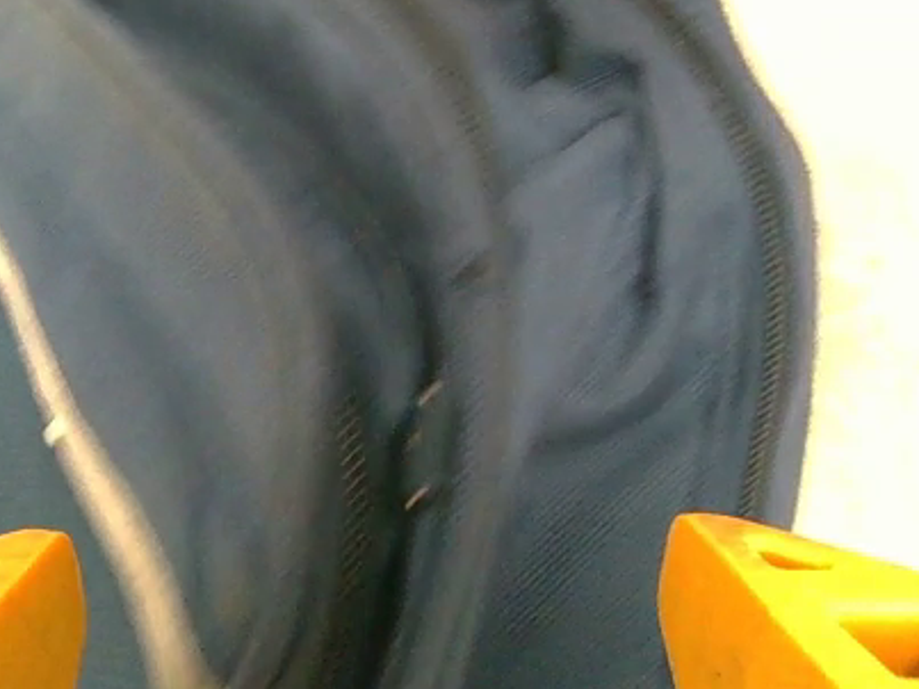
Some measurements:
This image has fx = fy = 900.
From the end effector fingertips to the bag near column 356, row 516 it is 42 millimeters.
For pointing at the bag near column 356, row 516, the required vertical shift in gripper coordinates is down.
